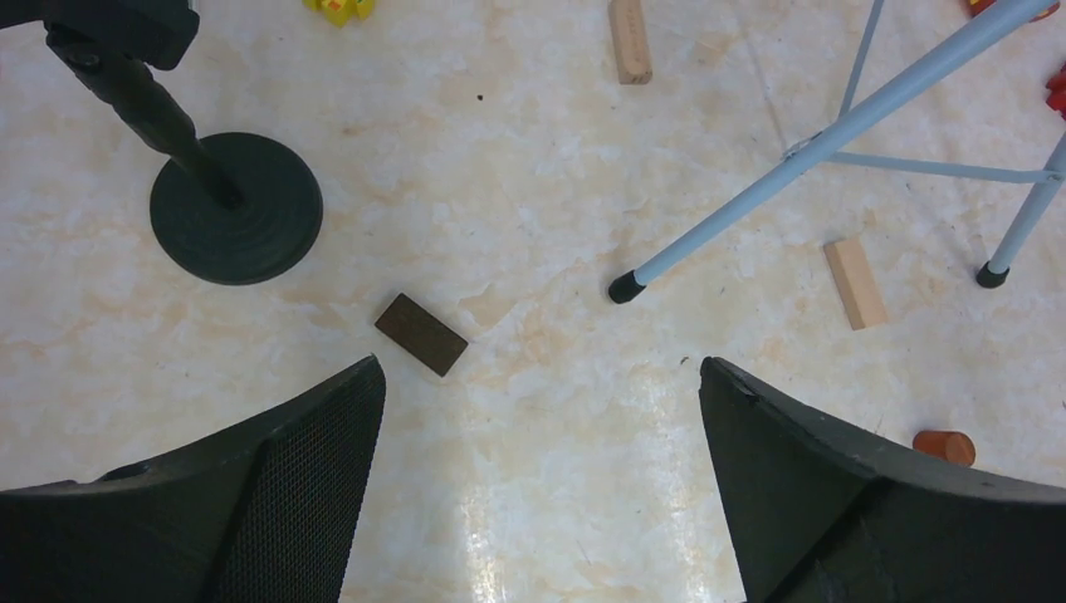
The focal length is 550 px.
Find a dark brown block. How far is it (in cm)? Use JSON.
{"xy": [420, 334], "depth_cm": 37.7}
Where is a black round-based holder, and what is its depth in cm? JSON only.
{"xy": [235, 209], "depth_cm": 36.7}
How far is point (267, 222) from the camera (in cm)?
37.1
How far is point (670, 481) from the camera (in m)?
0.401
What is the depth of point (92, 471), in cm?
33.6
